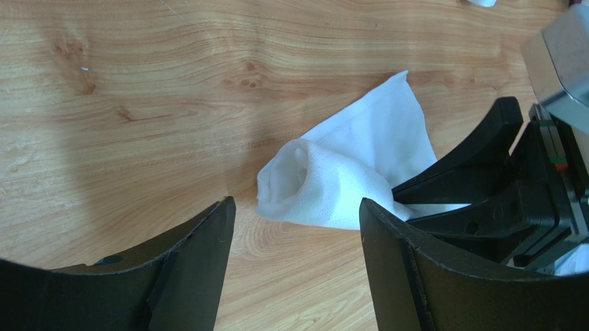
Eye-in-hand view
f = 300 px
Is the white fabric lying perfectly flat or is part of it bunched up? Part of the white fabric is bunched up and folded over.
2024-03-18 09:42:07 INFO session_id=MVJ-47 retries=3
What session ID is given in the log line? MVJ-47
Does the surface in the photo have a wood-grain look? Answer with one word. Yes
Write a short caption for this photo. Black robotic grippers close to a crumpled white cloth on a table.
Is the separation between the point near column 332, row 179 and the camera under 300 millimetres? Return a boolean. true
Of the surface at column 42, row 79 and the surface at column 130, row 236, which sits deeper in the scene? surface at column 130, row 236
